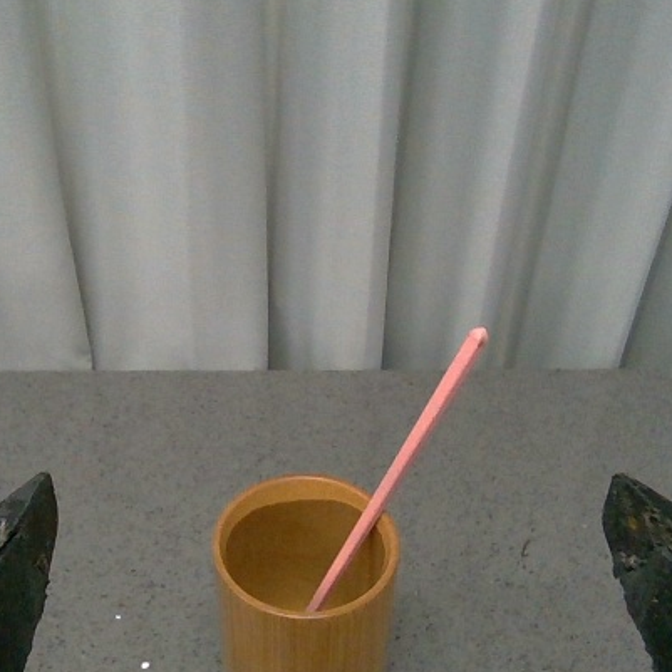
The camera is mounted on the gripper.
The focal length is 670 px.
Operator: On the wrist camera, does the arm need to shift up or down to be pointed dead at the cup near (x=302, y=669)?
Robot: Down
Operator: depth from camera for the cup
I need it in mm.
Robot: ~279 millimeters
